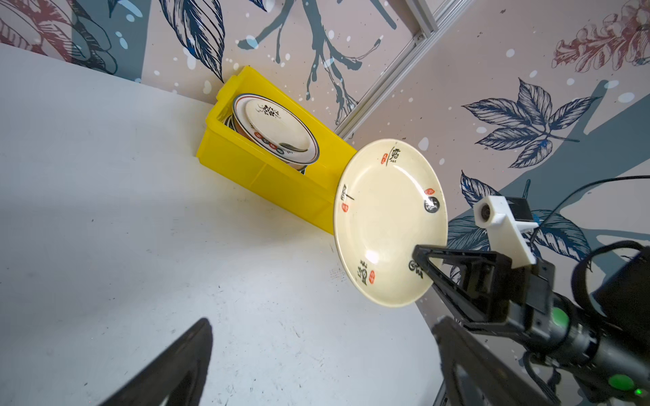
I'd like the distance from the camera to the spot at column 242, row 316.
31.3 centimetres

How far is the spot at column 325, row 117 from the spot at column 165, row 35?
45.3 centimetres

Camera-wise, the spot at column 325, row 117 or the spot at column 154, row 17, which is closer?
The spot at column 154, row 17

distance the spot at column 117, row 368 and the spot at column 242, row 316
12.9 centimetres

Depth-wise, which is further back, the spot at column 165, row 35 or the spot at column 117, row 368?
The spot at column 165, row 35

Of the spot at column 566, row 36 and the spot at column 148, row 327, is the latter farther from the camera? Return a boolean.
False

